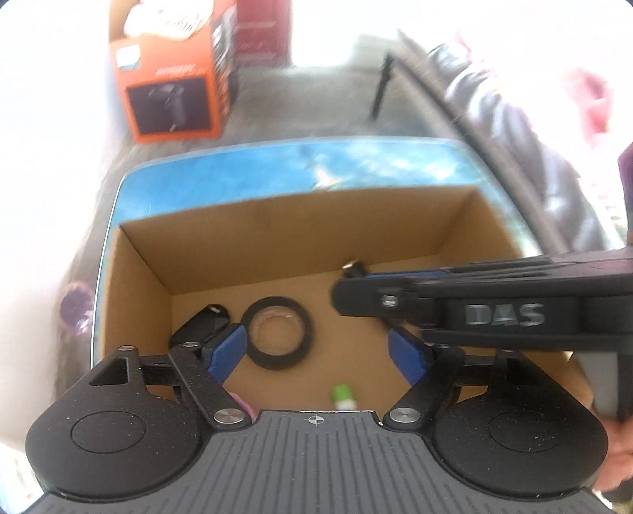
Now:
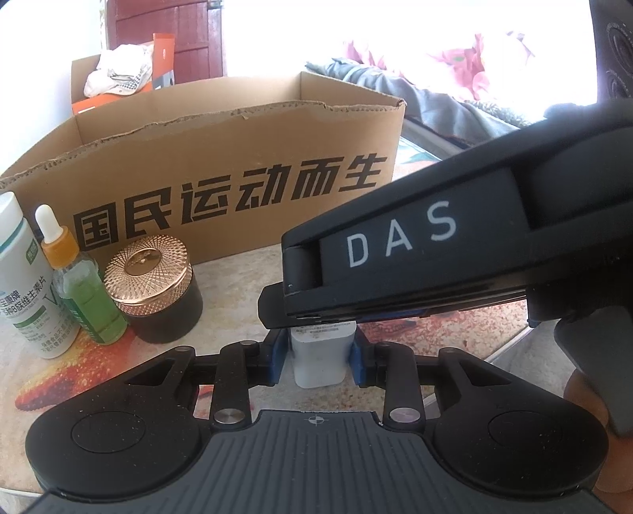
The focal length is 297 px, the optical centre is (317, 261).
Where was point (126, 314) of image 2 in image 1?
out of view
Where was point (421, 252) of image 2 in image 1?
on the gripper
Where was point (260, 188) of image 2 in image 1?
hidden
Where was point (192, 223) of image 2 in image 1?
hidden
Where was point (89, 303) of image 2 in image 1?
out of view
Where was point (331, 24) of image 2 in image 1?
out of view
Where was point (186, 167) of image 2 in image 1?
hidden
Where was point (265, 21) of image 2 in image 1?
out of view
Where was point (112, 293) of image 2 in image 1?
out of view
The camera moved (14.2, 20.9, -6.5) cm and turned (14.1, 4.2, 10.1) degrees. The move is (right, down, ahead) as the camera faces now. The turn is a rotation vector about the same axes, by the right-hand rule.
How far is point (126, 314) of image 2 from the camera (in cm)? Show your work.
Same point in image 1: out of view, so can't triangulate
Depth ≈ 13.6 cm
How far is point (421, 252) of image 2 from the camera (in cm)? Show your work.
Same point in image 1: it moves with the camera, so can't triangulate
Depth ≈ 4.3 cm
